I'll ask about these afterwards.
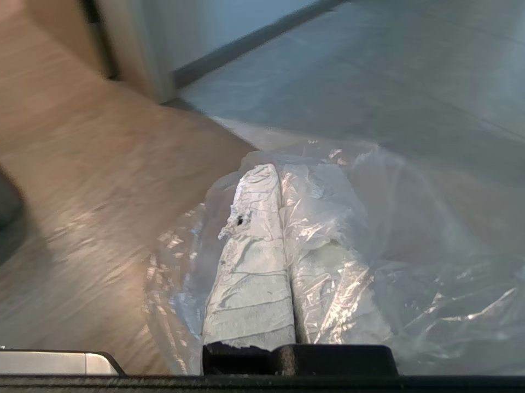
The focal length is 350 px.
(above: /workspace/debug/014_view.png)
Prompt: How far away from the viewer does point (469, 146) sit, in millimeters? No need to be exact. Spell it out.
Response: one thousand one hundred twenty-nine millimetres

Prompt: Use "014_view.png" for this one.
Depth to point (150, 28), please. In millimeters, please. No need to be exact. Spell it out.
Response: one thousand sixty-nine millimetres

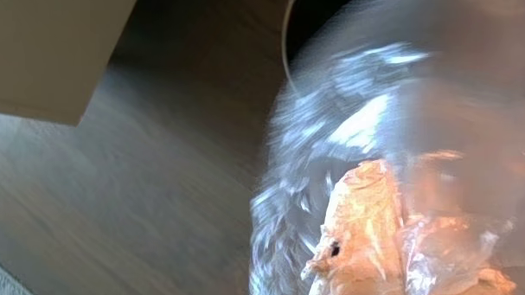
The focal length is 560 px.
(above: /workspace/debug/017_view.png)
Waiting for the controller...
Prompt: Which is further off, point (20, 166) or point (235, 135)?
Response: point (20, 166)

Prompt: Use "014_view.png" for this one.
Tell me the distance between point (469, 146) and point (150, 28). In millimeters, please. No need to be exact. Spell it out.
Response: one thousand sixty-five millimetres

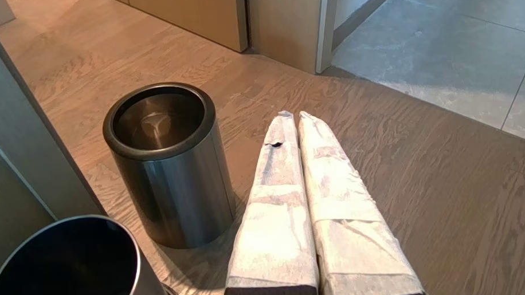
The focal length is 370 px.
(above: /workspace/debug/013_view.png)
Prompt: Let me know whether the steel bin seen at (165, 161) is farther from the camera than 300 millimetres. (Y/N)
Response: Y

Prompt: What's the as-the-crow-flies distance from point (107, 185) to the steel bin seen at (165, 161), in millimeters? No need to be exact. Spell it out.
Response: four hundred twenty-three millimetres

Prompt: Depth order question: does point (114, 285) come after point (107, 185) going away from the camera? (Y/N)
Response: N

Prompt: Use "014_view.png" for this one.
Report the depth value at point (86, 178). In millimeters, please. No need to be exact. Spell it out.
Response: one thousand thirty-four millimetres

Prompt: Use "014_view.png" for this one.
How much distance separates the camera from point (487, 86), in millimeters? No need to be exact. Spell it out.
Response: one thousand three hundred forty-four millimetres

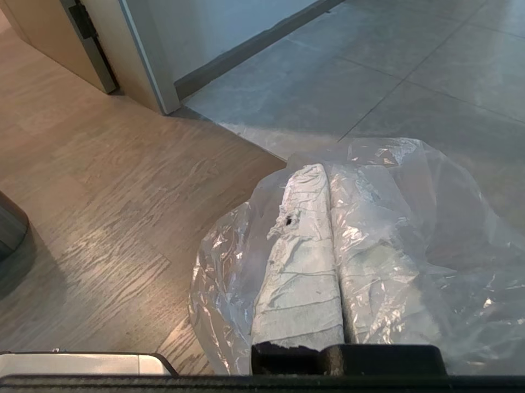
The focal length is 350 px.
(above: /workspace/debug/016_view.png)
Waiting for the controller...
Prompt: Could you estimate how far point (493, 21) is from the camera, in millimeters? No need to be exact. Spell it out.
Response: one thousand five hundred ninety-two millimetres

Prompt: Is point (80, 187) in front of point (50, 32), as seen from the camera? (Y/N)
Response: Y

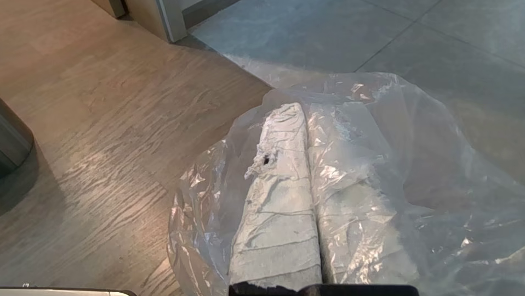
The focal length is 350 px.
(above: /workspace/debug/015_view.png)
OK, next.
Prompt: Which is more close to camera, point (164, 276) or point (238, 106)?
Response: point (164, 276)

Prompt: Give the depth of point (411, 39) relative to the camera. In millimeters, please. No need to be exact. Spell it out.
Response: one thousand two hundred thirty-three millimetres

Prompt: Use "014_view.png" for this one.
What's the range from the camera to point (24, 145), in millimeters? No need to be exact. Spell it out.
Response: one thousand one hundred twenty-nine millimetres

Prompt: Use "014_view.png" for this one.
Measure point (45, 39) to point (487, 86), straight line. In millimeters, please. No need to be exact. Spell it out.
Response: one thousand nine hundred eight millimetres

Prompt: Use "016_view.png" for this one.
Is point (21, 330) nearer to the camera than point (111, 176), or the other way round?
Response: point (21, 330)

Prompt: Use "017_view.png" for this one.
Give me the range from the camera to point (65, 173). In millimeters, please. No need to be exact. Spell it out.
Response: one thousand one hundred fifteen millimetres

